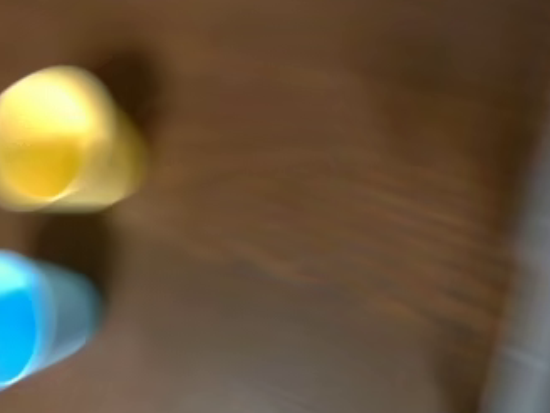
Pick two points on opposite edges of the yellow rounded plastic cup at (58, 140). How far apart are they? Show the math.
Actual size ≈ 8.2 cm
Edge pixels: (58, 67), (58, 210)
Apparent size = 210 - 67 = 143 px
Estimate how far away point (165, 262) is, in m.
0.38
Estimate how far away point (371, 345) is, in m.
0.34
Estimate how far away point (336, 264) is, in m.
0.35
